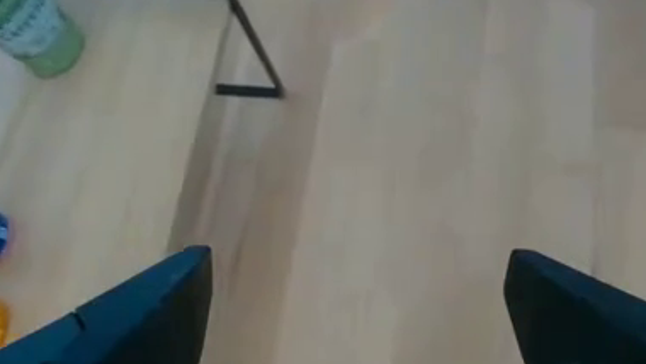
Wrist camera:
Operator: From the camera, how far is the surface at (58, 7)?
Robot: approx. 369 millimetres
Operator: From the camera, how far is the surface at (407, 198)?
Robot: approx. 474 millimetres
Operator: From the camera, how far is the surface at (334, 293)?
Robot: approx. 456 millimetres
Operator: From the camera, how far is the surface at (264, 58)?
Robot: approx. 476 millimetres
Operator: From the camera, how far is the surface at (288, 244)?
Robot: approx. 477 millimetres
